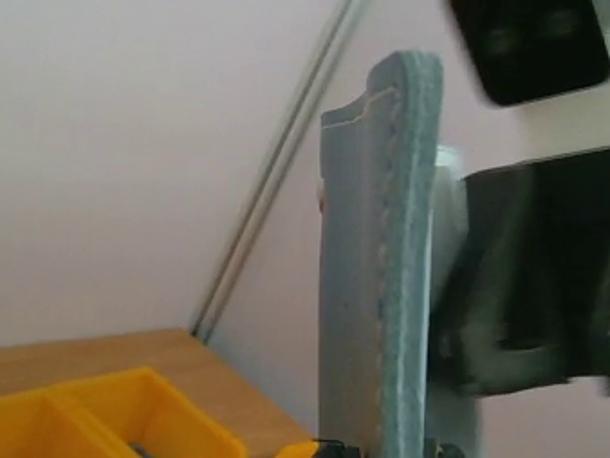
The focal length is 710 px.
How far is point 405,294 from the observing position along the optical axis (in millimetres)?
84

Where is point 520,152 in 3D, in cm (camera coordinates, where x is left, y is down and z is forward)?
(-25.6, -9.1, 81.8)

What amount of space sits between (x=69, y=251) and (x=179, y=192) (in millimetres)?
152

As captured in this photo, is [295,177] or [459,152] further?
[295,177]

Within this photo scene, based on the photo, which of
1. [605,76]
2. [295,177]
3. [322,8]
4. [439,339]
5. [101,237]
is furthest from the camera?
[295,177]

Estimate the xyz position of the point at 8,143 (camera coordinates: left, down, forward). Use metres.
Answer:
(0.276, -0.080, 0.693)

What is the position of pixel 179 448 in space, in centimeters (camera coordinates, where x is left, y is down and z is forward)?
(12.1, 21.4, 70.4)

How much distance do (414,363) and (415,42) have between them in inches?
33.94

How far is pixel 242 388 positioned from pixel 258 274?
163mm

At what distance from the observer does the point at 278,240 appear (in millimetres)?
1000

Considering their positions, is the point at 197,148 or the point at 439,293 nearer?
the point at 439,293

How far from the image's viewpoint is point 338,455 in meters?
0.09

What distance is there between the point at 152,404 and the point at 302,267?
1.042 feet

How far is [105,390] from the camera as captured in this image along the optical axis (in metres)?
0.69

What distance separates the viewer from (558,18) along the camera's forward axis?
0.612ft

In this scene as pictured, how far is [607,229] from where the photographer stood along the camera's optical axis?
19.3 centimetres

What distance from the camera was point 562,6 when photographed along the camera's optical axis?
184 millimetres

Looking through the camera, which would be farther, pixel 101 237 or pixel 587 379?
pixel 101 237

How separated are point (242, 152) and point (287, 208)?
0.338ft

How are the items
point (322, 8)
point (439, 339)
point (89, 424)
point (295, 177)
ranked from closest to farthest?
point (439, 339)
point (89, 424)
point (322, 8)
point (295, 177)

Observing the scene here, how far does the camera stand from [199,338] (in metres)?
1.05

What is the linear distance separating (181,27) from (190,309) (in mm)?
423

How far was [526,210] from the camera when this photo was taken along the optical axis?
189 mm
